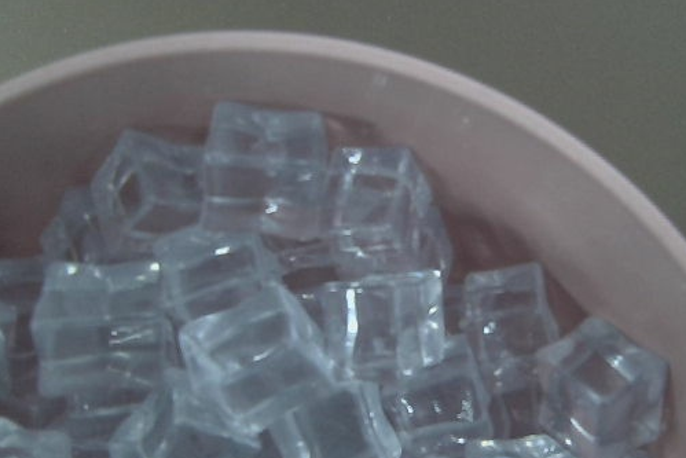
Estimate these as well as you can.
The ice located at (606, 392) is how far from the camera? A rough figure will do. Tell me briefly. From the lens, the ice located at (606, 392) is about 15 cm away.
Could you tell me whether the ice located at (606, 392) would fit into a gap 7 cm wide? yes
